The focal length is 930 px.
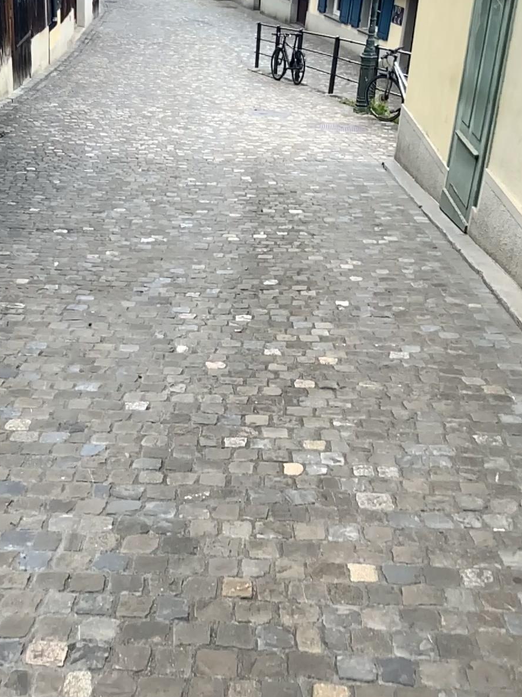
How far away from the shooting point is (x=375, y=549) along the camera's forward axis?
2.68 m

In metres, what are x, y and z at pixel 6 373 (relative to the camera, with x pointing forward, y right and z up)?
(3.86, -1.06, -0.10)

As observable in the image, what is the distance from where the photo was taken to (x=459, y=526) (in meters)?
2.81

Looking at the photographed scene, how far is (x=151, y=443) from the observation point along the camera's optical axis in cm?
328

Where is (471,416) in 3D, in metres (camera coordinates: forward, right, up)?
(3.63, 0.81, -0.26)

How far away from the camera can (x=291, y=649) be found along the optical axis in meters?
2.22

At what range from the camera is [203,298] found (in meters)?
4.97

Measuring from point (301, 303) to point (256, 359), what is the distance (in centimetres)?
93

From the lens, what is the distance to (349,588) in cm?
248

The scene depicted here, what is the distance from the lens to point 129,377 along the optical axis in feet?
12.7

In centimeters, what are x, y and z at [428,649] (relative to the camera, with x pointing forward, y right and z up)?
(224, 40, -72)

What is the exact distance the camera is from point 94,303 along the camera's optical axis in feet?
15.8

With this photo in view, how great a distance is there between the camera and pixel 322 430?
3.46 m
